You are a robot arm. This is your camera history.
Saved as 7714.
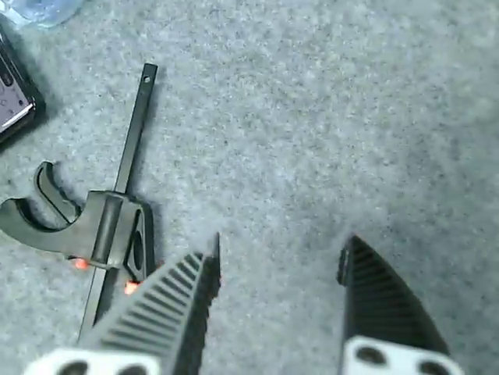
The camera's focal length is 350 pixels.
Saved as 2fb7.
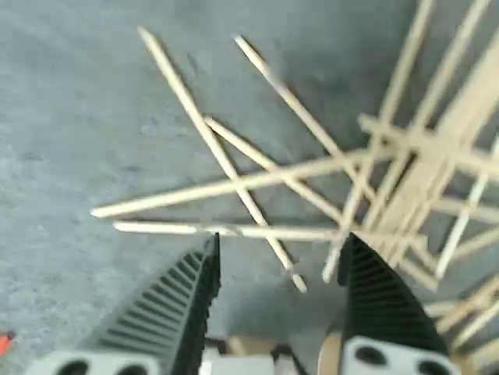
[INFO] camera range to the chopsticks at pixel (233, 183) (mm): 217
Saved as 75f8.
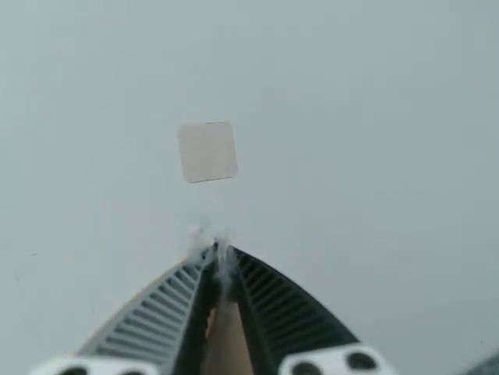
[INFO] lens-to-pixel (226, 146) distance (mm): 357
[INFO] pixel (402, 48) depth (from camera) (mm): 406
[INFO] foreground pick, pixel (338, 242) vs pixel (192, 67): pixel (192, 67)
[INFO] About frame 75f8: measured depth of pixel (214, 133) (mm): 353
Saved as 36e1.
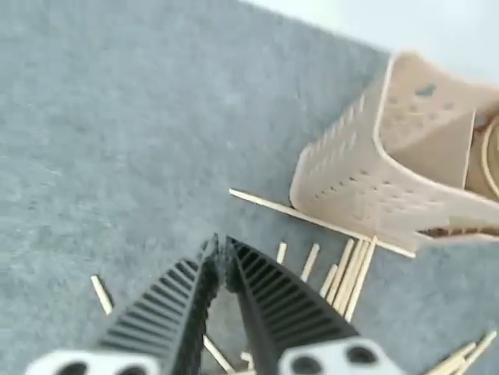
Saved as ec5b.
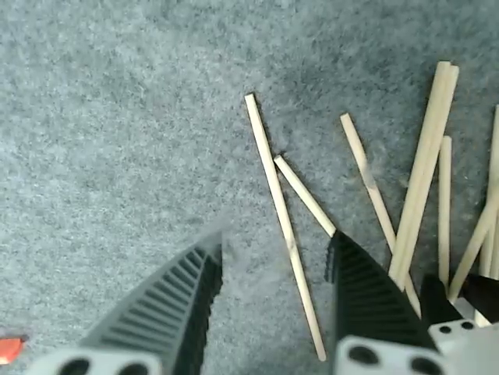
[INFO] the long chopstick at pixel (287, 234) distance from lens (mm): 205
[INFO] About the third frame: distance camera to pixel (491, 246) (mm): 487
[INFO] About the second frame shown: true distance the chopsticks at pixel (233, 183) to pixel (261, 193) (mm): 19
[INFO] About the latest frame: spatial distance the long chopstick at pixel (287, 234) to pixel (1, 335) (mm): 209
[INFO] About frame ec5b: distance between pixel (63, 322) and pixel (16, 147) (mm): 121
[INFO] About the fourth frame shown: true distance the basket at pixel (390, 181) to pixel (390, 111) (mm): 78
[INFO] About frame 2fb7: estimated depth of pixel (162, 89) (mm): 205
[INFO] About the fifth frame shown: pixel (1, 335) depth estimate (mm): 240
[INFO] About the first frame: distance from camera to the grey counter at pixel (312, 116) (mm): 192
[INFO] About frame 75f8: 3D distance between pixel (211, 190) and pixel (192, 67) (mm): 121
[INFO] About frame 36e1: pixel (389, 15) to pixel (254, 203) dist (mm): 238
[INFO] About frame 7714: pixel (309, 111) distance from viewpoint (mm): 192
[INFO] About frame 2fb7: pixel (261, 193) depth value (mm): 224
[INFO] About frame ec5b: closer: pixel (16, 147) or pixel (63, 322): pixel (16, 147)
